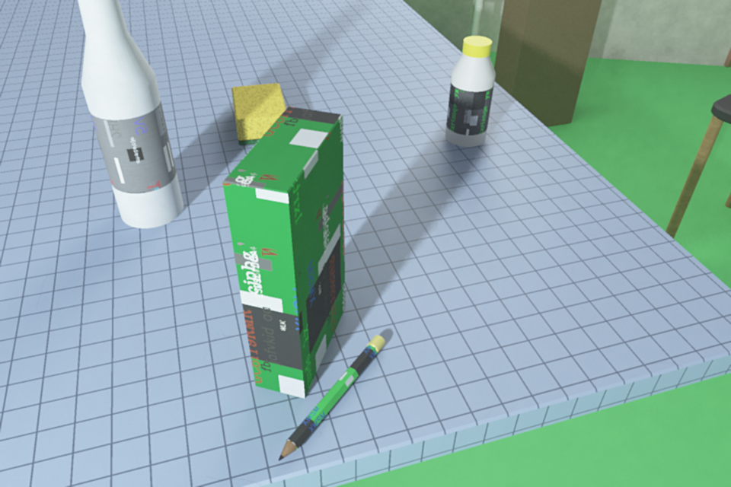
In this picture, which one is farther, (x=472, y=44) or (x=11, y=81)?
(x=11, y=81)

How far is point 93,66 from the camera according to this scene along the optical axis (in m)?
0.489

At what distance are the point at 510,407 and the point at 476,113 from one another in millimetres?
367

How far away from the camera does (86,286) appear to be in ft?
1.697

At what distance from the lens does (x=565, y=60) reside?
85.76 inches

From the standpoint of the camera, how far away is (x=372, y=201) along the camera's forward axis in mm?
621

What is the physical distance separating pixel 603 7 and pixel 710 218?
51.42 inches

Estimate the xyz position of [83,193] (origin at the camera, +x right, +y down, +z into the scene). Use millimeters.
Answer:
(-291, -52, 625)

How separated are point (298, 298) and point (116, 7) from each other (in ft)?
0.945

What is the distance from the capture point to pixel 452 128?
70.4 cm

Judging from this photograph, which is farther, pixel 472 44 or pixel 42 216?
pixel 472 44

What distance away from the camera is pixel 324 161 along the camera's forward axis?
1.210 feet

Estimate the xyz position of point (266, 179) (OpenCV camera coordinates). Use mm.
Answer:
(-53, -34, 327)

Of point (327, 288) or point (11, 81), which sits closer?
point (327, 288)

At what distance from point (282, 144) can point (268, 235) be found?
0.057m

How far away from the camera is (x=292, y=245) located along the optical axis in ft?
1.121

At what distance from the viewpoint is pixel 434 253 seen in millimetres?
557
